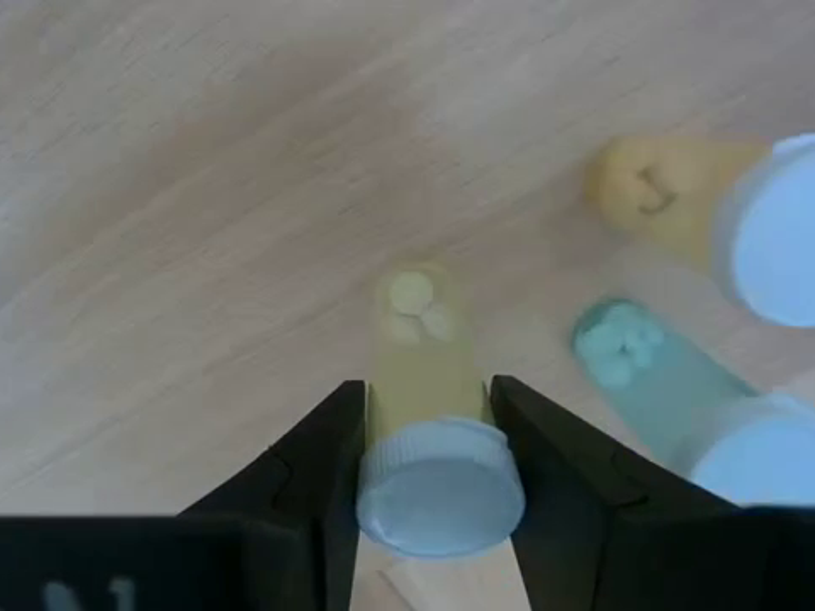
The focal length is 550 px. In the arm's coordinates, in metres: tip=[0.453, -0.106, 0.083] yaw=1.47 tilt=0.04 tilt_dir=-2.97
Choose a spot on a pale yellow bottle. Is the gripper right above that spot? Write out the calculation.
Pale yellow bottle: at (432, 408)
Where the gripper would land: (427, 399)
Offset right in the picture ≈ -0.001 m
Offset up in the picture ≈ 0.009 m
Picture right, in the arm's axes = (cos(yaw), sin(yaw)) = (cos(1.47), sin(1.47)) = (0.101, 0.995)
Picture up, in the arm's axes = (-sin(yaw), cos(yaw)) = (-0.995, 0.101)
Move = offset right × picture right + offset up × picture up = -0.001 × (0.101, 0.995) + 0.009 × (-0.995, 0.101) = (-0.009, 0.000) m
Target = tip + move = (0.453, -0.106) + (-0.009, 0.000) = (0.444, -0.106) m
Length of the move = √((-0.009)² + 0.000²) = 0.009 m
Lined up (within 0.02 m)? 0.009 < 0.02, so yes
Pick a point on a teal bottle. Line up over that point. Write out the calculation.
Teal bottle: at (671, 394)
Where the gripper would land: (427, 399)
Offset right in the picture ≈ 0.051 m
Offset up in the picture ≈ -0.001 m
Picture right, in the arm's axes = (cos(yaw), sin(yaw)) = (cos(1.47), sin(1.47)) = (0.101, 0.995)
Picture up, in the arm's axes = (-sin(yaw), cos(yaw)) = (-0.995, 0.101)
Move = offset right × picture right + offset up × picture up = 0.051 × (0.101, 0.995) + (-0.001) × (-0.995, 0.101) = (0.006, 0.051) m
Target = tip + move = (0.453, -0.106) + (0.006, 0.051) = (0.459, -0.055) m
Length of the move = √(0.006² + 0.051²) = 0.051 m
Lined up before moving (within 0.02 m)? 0.051 ≥ 0.02, so no
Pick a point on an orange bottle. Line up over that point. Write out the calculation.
Orange bottle: at (739, 209)
Where the gripper would land: (427, 399)
Offset right in the picture ≈ 0.042 m
Offset up in the picture ≈ 0.040 m
Picture right, in the arm's axes = (cos(yaw), sin(yaw)) = (cos(1.47), sin(1.47)) = (0.101, 0.995)
Picture up, in the arm's axes = (-sin(yaw), cos(yaw)) = (-0.995, 0.101)
Move = offset right × picture right + offset up × picture up = 0.042 × (0.101, 0.995) + 0.040 × (-0.995, 0.101) = (-0.036, 0.046) m
Target = tip + move = (0.453, -0.106) + (-0.036, 0.046) = (0.417, -0.060) m
Length of the move = √((-0.036)² + 0.046²) = 0.058 m
Lined up before moving (within 0.02 m)? 0.058 ≥ 0.02, so no
